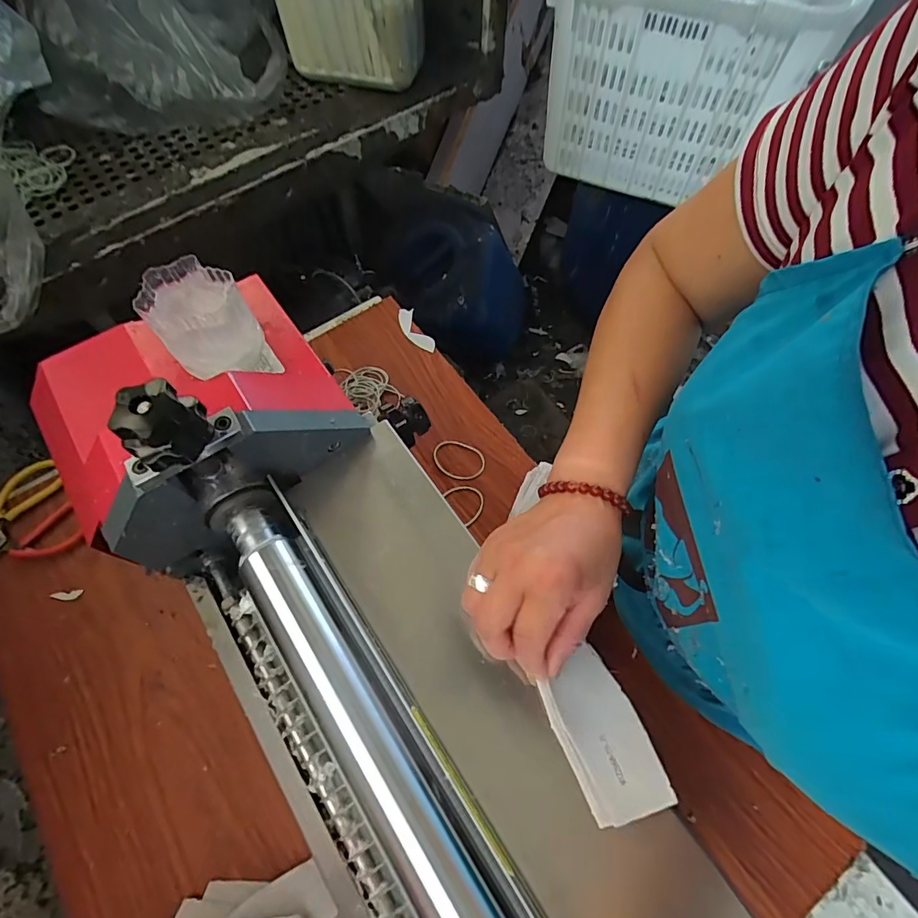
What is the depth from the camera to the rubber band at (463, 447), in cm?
60.6
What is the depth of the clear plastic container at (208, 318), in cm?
40.9
